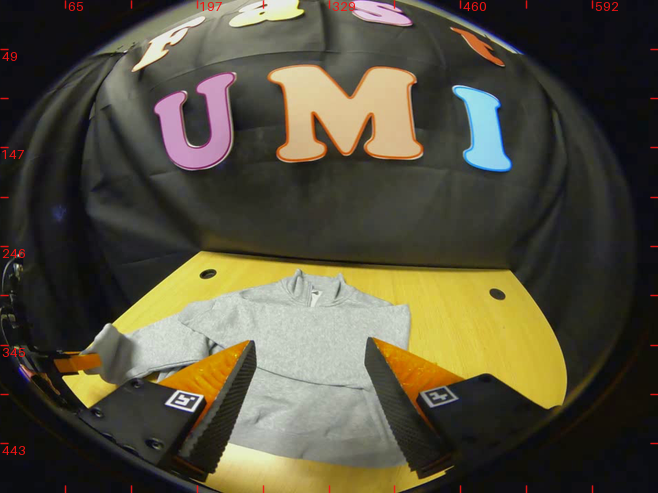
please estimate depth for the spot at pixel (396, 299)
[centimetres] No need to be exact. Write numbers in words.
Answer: forty-eight centimetres
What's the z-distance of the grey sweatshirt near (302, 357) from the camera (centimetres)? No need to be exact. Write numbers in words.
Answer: thirty-one centimetres
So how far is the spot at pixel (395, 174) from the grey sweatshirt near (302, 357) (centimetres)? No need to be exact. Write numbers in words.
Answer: forty-nine centimetres
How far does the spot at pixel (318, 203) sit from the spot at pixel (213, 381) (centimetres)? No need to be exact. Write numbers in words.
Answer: fifty-one centimetres
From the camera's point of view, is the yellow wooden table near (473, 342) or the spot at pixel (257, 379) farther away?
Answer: the yellow wooden table near (473, 342)
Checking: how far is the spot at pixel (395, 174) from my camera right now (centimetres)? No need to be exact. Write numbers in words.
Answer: fifty centimetres
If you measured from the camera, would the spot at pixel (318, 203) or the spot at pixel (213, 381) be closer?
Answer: the spot at pixel (213, 381)
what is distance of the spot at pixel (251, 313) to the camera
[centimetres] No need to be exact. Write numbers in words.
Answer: forty-two centimetres
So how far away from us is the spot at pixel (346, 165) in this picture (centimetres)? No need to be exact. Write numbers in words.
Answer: fifty centimetres
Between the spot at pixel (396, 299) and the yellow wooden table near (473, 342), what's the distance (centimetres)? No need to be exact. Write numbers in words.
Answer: twenty-two centimetres
